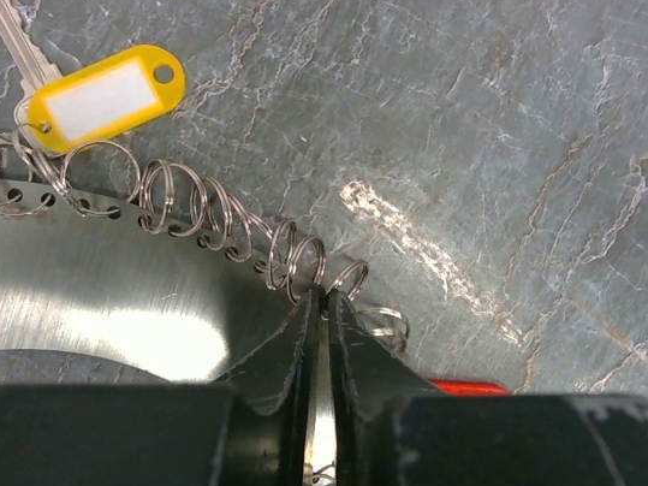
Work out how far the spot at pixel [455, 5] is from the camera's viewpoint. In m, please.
0.160 metres
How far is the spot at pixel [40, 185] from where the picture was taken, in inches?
5.6 inches
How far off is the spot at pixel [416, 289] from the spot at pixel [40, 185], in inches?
4.9 inches
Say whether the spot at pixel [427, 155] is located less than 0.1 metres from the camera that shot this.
No
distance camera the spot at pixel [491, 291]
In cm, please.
16.7 centimetres
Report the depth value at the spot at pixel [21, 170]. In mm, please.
145 millimetres
